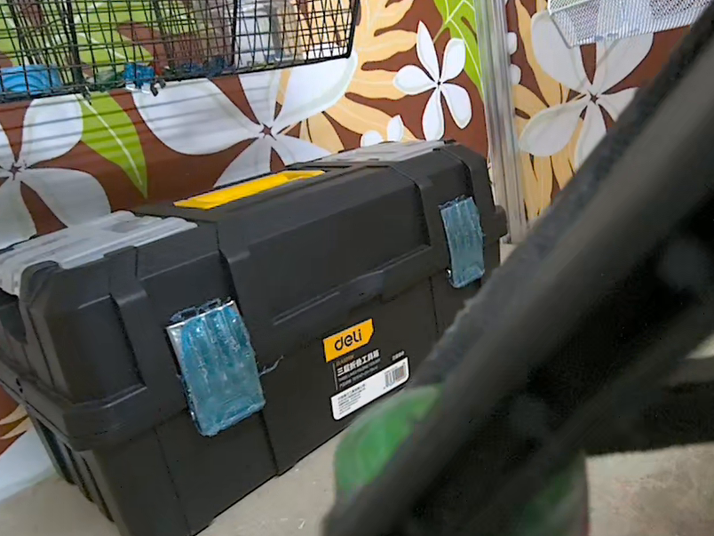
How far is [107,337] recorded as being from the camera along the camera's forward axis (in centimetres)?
37.2

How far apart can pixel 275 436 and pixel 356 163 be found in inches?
9.67

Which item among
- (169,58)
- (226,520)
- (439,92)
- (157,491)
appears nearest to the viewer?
(157,491)

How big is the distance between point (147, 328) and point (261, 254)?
0.280 feet

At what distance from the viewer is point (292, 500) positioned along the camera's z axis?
433 millimetres

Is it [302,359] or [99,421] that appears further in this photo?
[302,359]

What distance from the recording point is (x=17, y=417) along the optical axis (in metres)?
0.573

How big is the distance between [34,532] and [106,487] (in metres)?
0.120

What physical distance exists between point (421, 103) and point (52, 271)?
540 mm

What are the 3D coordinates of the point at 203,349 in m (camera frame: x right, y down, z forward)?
(-0.090, 0.048, 0.393)

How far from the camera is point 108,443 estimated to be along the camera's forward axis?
37.0 cm

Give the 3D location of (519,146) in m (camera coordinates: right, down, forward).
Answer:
(0.256, -0.176, 0.900)

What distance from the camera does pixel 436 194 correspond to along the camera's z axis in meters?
0.528

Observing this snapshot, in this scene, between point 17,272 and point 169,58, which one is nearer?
point 17,272

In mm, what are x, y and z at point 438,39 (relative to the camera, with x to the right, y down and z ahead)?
(116, -288, 810)

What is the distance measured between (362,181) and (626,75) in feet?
1.459

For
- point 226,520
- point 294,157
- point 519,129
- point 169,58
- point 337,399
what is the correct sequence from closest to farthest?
point 226,520, point 337,399, point 169,58, point 294,157, point 519,129

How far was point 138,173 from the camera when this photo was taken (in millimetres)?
610

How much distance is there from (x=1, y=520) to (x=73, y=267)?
232 mm

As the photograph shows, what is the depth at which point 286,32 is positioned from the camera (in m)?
0.614

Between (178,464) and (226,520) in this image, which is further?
(226,520)

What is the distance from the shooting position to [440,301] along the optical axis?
0.545m

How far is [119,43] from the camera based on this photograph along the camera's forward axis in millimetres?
565
